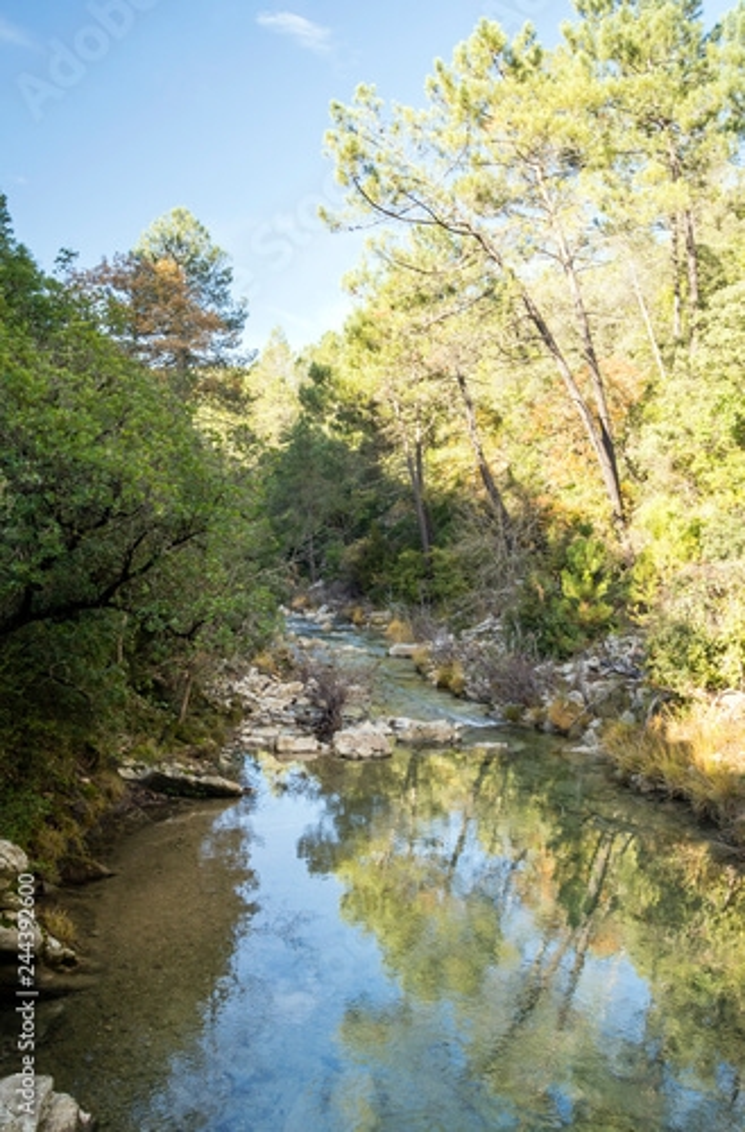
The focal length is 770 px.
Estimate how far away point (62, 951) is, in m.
4.723
